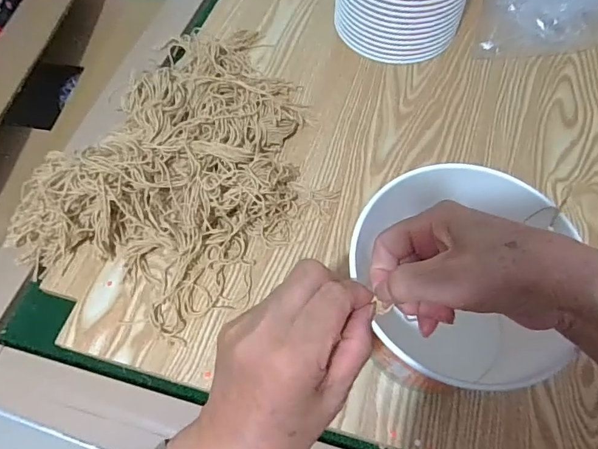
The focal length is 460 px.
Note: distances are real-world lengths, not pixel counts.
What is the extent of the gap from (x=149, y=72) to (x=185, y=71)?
42 mm

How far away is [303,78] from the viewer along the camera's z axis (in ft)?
1.886

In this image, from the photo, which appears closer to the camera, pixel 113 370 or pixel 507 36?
pixel 113 370

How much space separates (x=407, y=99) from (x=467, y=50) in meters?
0.123

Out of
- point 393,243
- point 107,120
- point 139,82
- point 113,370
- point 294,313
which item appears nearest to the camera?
point 294,313

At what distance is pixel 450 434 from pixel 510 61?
47.1 cm

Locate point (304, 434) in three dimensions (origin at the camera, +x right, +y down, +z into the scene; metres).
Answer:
(0.004, 0.111, 0.241)

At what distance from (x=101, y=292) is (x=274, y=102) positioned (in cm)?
26.2

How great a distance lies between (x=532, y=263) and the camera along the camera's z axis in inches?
8.79

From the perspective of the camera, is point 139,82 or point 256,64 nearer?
point 139,82

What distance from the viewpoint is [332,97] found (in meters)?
0.560

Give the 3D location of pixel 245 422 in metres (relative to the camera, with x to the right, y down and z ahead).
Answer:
(-0.027, 0.102, 0.238)

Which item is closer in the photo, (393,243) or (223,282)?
(393,243)

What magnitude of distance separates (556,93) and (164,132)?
480 mm

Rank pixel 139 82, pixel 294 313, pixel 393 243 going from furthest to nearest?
pixel 139 82 > pixel 393 243 > pixel 294 313

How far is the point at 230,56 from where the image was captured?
1.847 ft

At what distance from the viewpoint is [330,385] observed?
0.252 m

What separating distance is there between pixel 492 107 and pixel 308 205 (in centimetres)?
27.1

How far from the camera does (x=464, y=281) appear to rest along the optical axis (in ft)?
0.766

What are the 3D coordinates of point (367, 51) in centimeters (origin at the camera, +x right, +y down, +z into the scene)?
(8.9, -22.2, 58.1)

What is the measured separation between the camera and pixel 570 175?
1.646 ft

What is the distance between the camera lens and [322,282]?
10.10 inches

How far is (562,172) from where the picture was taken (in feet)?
1.654
